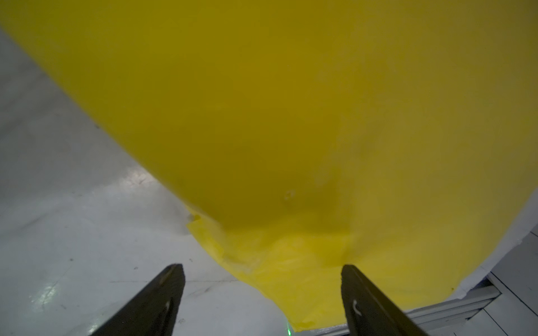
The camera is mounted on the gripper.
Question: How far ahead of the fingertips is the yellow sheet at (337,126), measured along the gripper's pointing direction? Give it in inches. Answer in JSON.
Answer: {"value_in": 0.9}

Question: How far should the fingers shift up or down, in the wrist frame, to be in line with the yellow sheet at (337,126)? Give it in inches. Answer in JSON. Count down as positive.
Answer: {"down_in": -2.6}

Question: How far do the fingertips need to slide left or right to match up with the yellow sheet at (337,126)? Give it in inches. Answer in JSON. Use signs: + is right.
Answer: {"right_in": 1.3}

